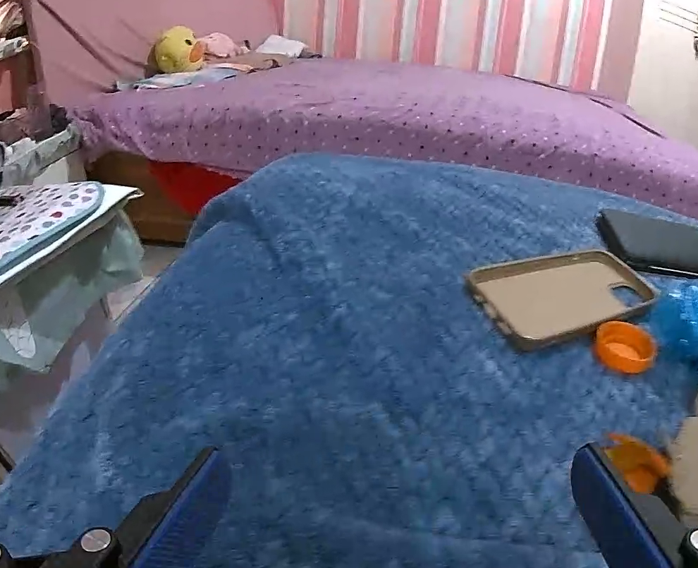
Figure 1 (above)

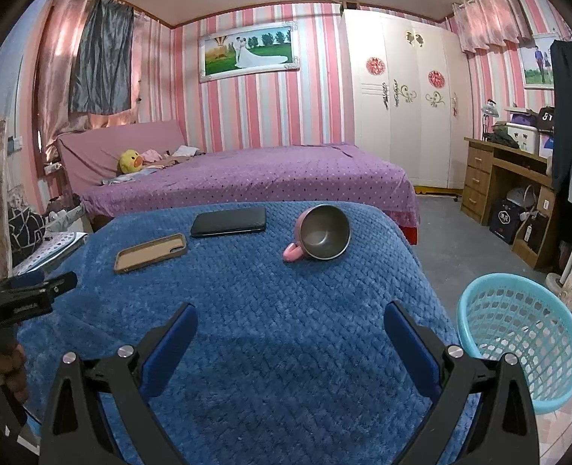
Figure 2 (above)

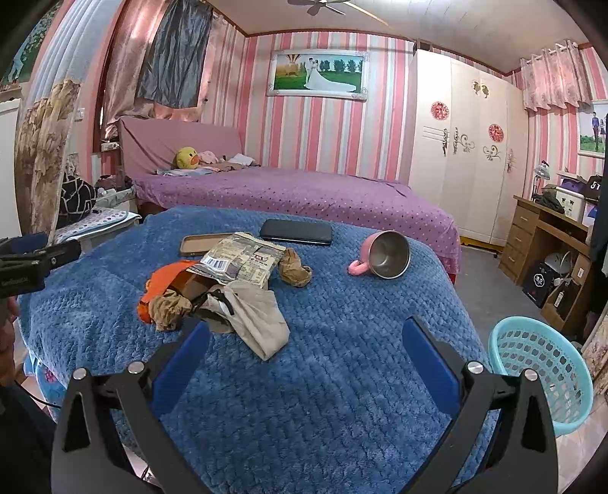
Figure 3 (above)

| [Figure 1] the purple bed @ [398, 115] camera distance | 0.952m |
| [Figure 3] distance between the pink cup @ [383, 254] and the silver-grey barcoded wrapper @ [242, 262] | 0.236m |
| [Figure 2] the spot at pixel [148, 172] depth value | 1.695m |
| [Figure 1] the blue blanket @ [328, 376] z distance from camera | 0.214m |
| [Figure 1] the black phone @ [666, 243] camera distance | 0.329m |
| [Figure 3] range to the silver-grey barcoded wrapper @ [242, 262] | 0.297m |
